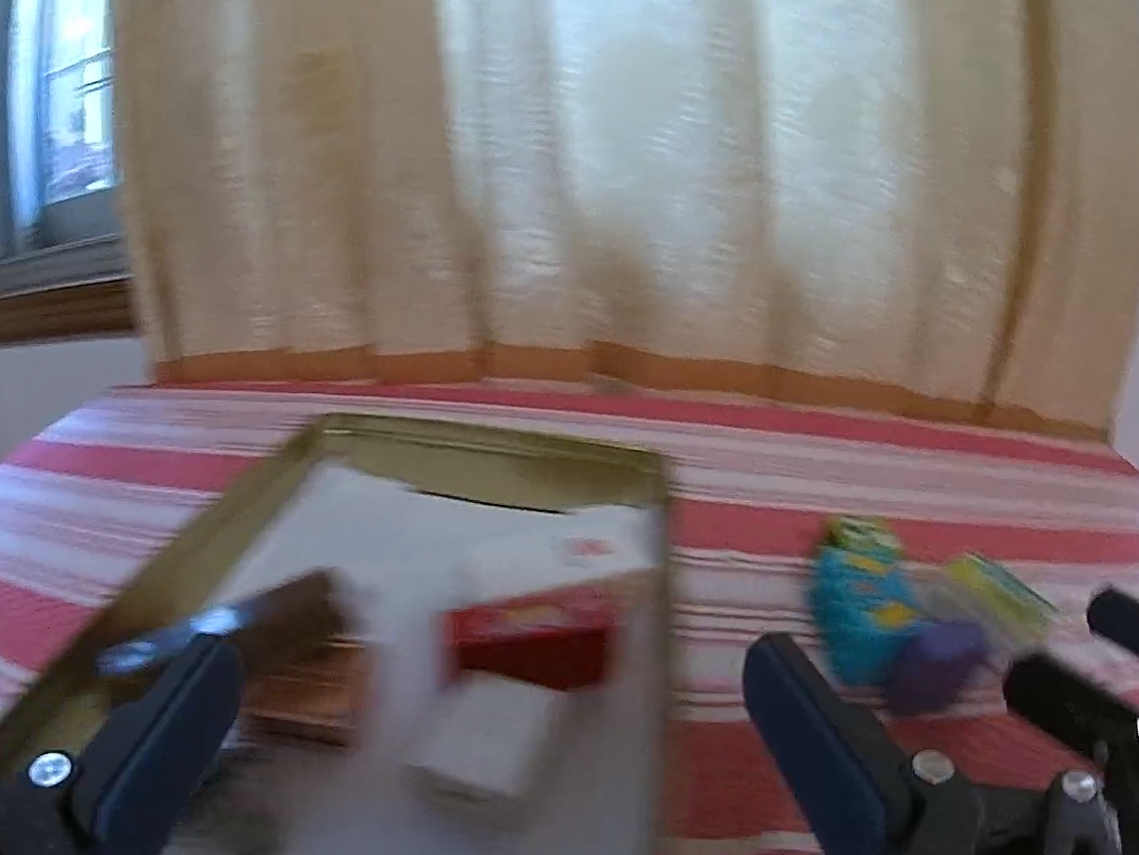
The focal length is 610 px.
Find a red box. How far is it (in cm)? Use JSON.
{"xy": [554, 640], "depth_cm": 20.7}
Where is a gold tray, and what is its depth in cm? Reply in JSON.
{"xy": [466, 461], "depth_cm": 33.5}
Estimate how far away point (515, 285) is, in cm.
47.1
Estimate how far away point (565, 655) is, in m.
0.211
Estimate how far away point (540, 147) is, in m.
0.405
